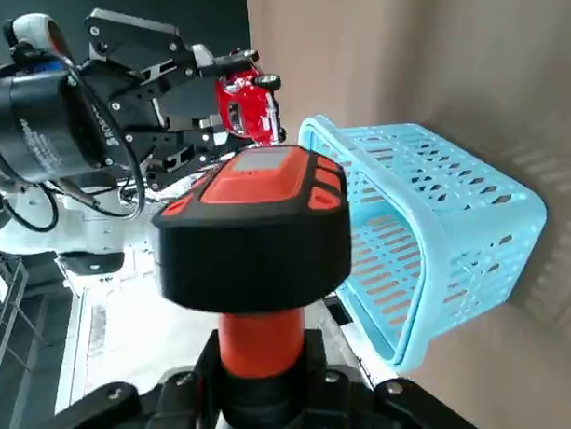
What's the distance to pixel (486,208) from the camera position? I'd say 30.6 centimetres.
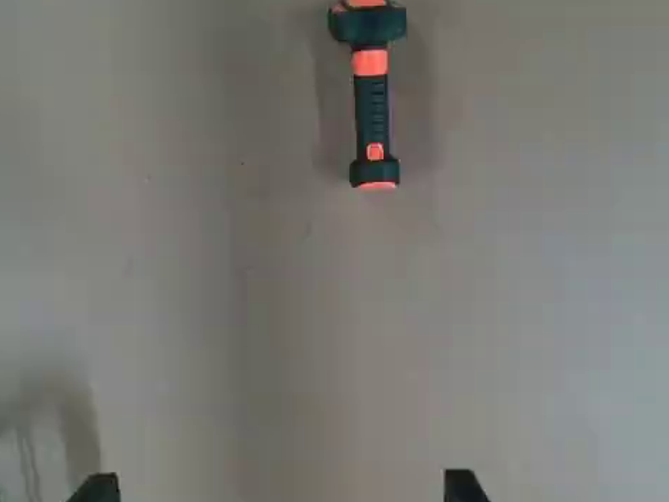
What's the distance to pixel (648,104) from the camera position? I'd say 57.9 centimetres.
